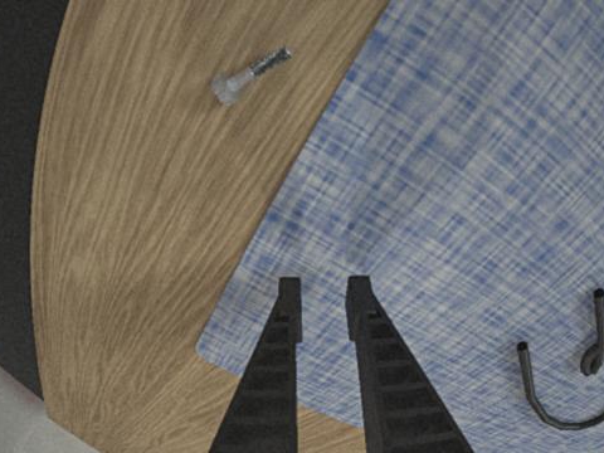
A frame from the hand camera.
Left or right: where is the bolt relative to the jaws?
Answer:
Left!
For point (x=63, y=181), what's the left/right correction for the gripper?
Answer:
Best guess: 14.1 centimeters left.
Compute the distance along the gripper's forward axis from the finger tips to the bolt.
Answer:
The bolt: 2.6 centimeters.
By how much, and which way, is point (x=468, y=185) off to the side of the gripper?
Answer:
Maybe 5.4 centimeters right.
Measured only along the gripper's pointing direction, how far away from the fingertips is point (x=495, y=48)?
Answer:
Something like 1.4 centimeters.
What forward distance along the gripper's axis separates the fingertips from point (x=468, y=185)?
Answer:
Looks like 0.9 centimeters.
